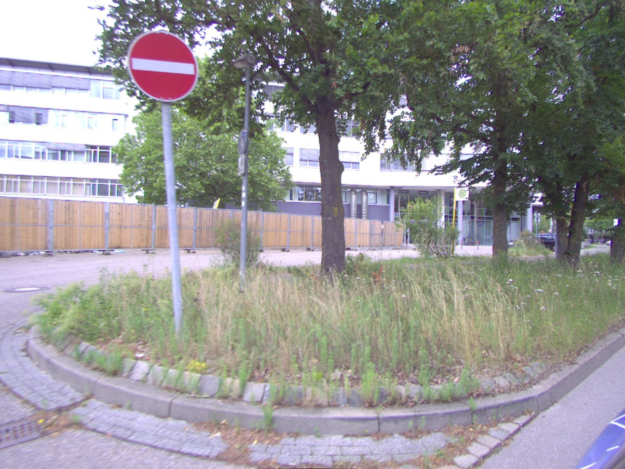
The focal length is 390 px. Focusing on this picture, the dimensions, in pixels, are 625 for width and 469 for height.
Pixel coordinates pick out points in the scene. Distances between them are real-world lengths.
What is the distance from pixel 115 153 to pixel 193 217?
40.1ft

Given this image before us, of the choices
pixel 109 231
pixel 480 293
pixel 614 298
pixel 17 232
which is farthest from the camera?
pixel 109 231

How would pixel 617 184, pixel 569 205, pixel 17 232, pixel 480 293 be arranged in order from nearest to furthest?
pixel 480 293 → pixel 617 184 → pixel 569 205 → pixel 17 232

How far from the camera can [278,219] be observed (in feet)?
74.5

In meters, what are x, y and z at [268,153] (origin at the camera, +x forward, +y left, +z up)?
(30.31, 3.45, 6.07)

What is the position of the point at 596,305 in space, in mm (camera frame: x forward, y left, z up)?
(6278, -4585, -1093)

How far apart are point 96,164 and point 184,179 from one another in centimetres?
1970

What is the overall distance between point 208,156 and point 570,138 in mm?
21450

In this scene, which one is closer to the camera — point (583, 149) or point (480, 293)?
point (480, 293)

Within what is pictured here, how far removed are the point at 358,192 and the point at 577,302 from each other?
38939mm

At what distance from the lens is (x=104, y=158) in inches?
1869

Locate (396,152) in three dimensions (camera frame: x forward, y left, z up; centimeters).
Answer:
(1440, -314, 292)

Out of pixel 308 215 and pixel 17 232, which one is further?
pixel 308 215

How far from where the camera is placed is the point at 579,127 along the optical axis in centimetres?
956

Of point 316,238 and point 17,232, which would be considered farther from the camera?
point 316,238

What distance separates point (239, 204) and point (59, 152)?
26.1m

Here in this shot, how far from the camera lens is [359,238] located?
2758 cm

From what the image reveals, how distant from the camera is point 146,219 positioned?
58.2 feet

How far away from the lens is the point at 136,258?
15.5 metres

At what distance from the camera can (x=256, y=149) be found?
30.3m

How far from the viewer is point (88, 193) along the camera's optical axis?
141 feet

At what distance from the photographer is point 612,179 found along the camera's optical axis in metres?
8.99

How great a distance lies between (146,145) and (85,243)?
1508 cm
